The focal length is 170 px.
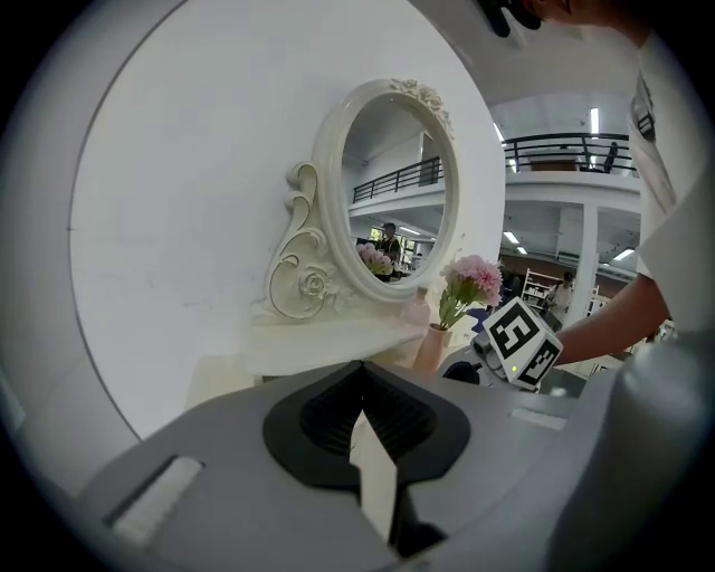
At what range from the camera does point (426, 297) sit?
1.549 feet

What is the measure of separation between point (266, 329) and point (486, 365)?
14.77 inches

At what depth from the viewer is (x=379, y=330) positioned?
1.289 ft

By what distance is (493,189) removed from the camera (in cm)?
72.6

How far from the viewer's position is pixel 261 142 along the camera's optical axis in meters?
0.246

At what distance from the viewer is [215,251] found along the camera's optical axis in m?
0.262

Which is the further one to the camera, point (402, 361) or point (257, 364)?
point (402, 361)

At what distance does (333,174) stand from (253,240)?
0.666 feet

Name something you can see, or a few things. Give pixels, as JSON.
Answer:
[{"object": "ornate oval mirror", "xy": [387, 189]}]

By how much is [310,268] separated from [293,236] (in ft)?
0.233

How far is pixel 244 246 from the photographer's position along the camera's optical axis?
11.34 inches

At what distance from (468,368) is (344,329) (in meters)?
0.254

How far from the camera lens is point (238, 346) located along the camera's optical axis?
0.318m

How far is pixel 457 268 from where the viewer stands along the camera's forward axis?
12.36 inches

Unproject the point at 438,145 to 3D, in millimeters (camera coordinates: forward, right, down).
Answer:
(472, 287, -502)

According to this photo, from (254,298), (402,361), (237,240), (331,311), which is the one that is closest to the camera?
(237,240)

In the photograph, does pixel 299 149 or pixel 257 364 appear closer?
pixel 257 364

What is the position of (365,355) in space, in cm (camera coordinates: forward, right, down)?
(29.8, 1.3, 13.2)
